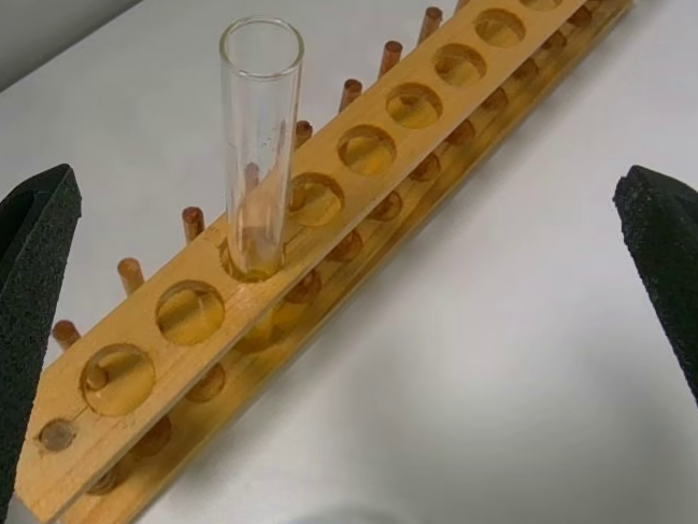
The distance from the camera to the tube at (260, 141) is 165 millimeters.
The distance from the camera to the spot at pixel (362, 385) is 309 millimeters.
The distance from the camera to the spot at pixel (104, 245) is 326 millimeters.
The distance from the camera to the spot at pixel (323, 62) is 392 millimeters.
